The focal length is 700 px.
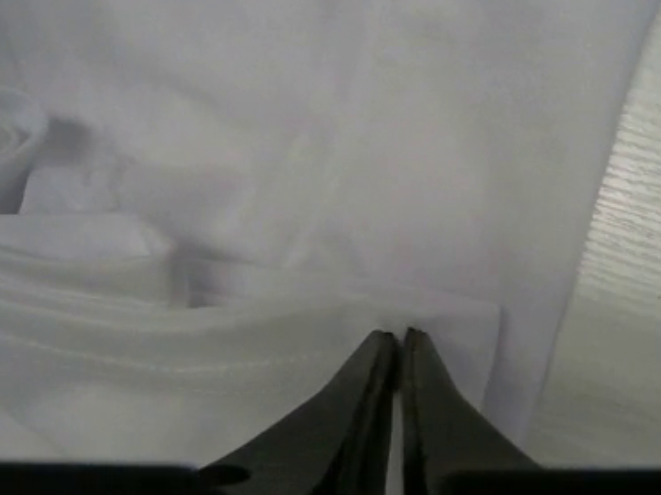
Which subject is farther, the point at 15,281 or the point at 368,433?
the point at 15,281

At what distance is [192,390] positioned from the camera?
0.662 ft

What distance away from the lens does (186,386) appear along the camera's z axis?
202mm

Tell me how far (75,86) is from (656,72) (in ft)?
0.53

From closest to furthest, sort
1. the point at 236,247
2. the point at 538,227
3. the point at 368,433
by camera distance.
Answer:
the point at 368,433, the point at 538,227, the point at 236,247

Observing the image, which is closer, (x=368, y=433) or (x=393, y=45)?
(x=368, y=433)

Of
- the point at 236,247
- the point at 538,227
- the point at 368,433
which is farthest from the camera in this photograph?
the point at 236,247

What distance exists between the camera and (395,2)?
0.615 ft

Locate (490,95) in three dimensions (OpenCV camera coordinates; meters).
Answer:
(0.042, -0.040, 0.180)

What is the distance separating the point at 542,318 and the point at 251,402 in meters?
0.08

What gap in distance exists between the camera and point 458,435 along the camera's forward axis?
3.43 inches

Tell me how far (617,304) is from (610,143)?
41mm

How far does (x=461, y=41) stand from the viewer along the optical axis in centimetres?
18.3

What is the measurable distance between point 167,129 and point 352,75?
0.180 feet

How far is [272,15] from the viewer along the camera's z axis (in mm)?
197

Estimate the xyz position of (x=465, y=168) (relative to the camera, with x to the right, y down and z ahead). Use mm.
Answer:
(36, -21, 182)

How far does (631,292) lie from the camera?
0.17m

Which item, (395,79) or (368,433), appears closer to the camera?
(368,433)

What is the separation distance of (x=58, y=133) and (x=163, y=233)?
44 mm

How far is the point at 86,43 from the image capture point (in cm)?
21.2

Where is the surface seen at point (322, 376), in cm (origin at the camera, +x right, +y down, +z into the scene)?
(-0.2, 3.5, 19.2)

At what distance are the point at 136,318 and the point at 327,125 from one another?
7.3 cm

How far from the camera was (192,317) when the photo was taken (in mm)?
194
